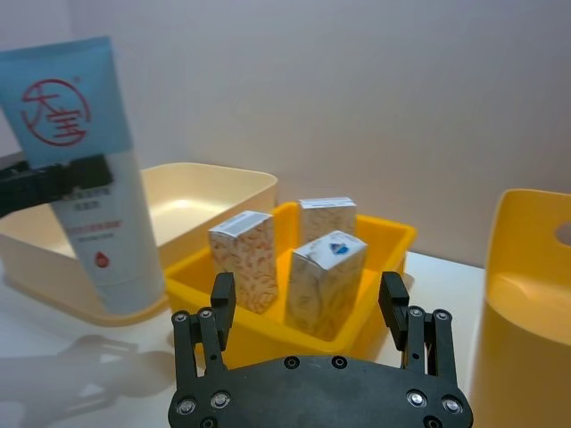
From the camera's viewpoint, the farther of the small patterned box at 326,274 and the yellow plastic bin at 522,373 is the small patterned box.
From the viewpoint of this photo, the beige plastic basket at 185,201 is 67.2cm away.
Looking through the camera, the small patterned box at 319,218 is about 38.5cm away.
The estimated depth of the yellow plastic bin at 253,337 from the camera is 25.2cm.
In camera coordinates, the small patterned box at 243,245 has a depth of 32.2cm.
